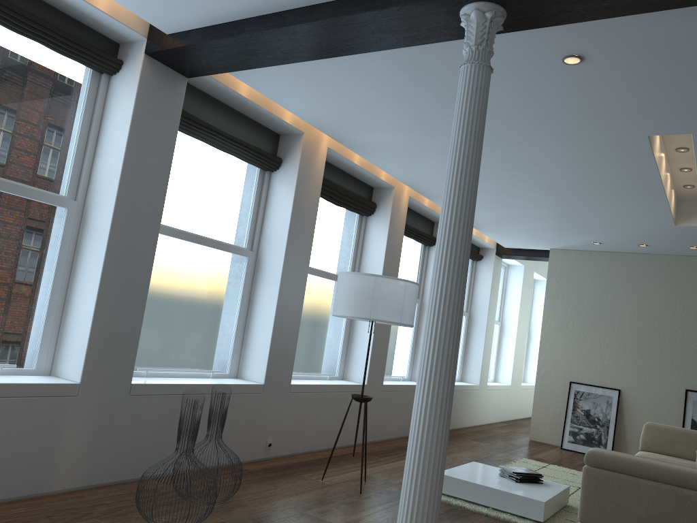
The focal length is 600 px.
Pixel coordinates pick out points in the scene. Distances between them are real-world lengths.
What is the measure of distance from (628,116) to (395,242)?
3.46 meters

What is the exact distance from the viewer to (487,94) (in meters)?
2.90

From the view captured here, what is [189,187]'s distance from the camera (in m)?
4.97

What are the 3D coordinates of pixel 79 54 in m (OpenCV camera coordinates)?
(-1.76, -1.36, 3.97)

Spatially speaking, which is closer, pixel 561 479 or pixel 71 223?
pixel 71 223

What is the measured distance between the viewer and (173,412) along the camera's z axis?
450 cm

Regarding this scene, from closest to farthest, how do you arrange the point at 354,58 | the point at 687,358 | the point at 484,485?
the point at 354,58, the point at 484,485, the point at 687,358

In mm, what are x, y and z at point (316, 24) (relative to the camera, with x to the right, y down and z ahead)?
(-175, -1311, 3346)

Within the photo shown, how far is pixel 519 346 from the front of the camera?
11.8 meters

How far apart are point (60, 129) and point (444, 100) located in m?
2.65

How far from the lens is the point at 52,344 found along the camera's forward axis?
13.1 feet

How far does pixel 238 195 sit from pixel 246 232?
0.36m

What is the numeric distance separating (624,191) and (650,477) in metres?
3.04

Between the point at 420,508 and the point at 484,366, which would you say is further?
the point at 484,366

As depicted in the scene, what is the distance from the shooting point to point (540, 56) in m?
3.54

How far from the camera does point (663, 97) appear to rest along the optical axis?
3822 millimetres

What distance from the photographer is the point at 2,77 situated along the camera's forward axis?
12.0ft

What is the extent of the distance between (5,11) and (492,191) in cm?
484

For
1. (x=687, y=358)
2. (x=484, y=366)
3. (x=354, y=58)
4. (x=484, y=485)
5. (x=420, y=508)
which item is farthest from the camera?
(x=484, y=366)

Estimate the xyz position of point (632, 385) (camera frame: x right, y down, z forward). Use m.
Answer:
(4.07, 1.78, 8.64)

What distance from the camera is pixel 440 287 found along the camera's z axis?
277cm

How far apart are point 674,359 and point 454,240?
23.3ft

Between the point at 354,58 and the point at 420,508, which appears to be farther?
the point at 354,58
